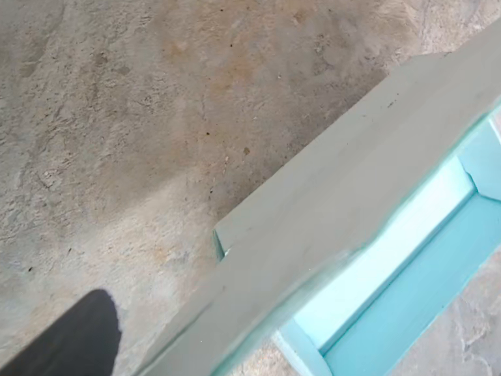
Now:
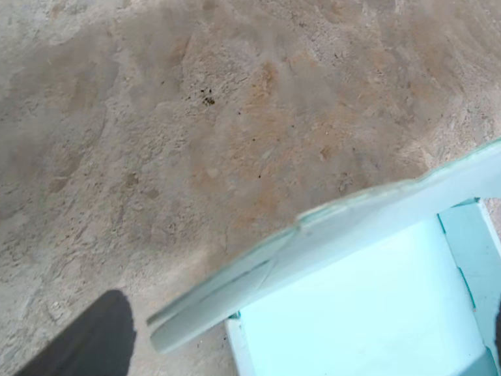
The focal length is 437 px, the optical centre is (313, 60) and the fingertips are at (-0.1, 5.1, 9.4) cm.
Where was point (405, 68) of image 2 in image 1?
out of view
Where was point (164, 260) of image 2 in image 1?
[144, 129]
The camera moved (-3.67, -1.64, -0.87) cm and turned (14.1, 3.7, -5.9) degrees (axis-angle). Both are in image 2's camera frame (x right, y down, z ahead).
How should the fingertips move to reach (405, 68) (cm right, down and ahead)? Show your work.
In image 1: out of view, so can't triangulate
Estimated depth ≈ 34.9 cm
Right of the camera = (x - centre x) * depth / focal length = (405 - 313) * 34.9 / 437 = 7.3 cm
Down from the camera = (y - centre y) * depth / focal length = (68 - 60) * 34.9 / 437 = 0.6 cm
Offset = (right, down, depth) - fingertips = (7.3, 0.6, 34.9) - (-0.1, 5.1, 9.4) = (7.4, -4.5, 25.5) cm
Between the fingers? no
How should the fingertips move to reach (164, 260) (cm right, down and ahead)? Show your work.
In image 1: (144, 129)
Lens distortion: small
Corrected for the turn = (144, 129) rotated by (-14.1, -3.7, 5.9) degrees = (85, 228)
Disparity in x = 85 - 164 = -79 px
Pixels from centre = 85 - 313 = -228 px
Depth = (focal length * move right - pixels from centre * move ahead) / disparity = (437 * (-3.67) - (-228) * (-0.87)) / (-79) = (-1603.79 - 198.36) / (-79) = -1802.15 / (-79) = 22.8 cm
Right of the camera ≈ -7.7 cm
Down from the camera ≈ 9.7 cm
Offset = (right, down, depth) - fingertips = (-7.7, 9.7, 22.8) - (-0.1, 5.1, 9.4) = (-7.6, 4.6, 13.4) cm
Between the fingers? no
